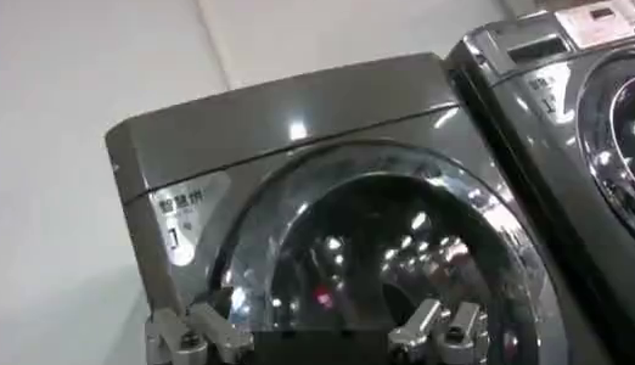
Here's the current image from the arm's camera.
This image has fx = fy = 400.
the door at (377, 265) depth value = 675 millimeters.
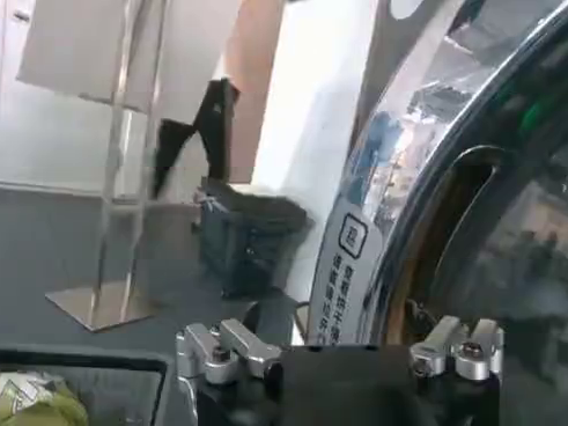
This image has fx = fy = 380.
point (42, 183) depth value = 2770 millimeters.
